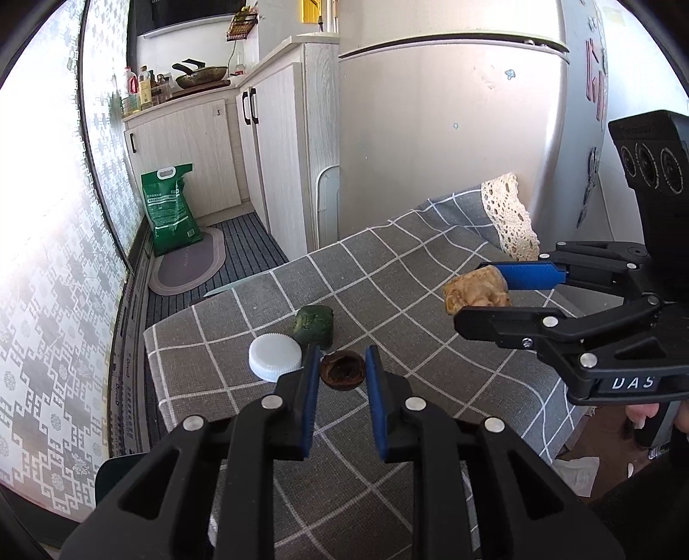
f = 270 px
### What's the depth to the spot at (255, 157) in cm?
Roughly 86.4cm.

### Is the spot at (299, 241) farther from the camera than the spot at (394, 241)? (yes/no)
Yes

### Estimate the camera's range to the spot at (240, 124). Give it in cm.
Somewhere near 102.7cm.

### The spot at (531, 256) and the spot at (385, 490): which one is nearer to the camera?
I'd say the spot at (385, 490).

